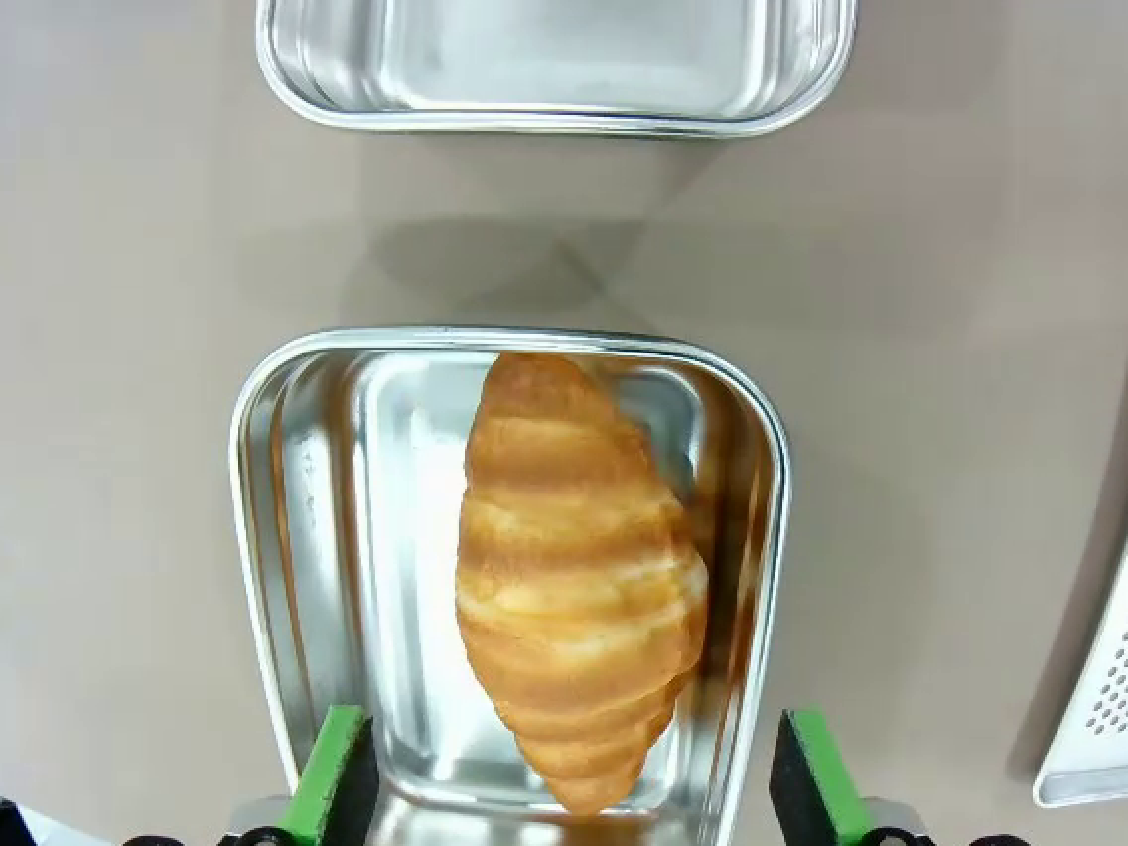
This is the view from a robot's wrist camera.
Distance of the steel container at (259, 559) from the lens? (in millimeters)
Approximately 166mm.
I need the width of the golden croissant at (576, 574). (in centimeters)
Approximately 6.6cm.
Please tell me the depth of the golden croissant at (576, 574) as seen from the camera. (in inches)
Approximately 6.9in.
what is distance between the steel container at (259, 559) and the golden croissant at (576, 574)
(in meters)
Approximately 0.080m.
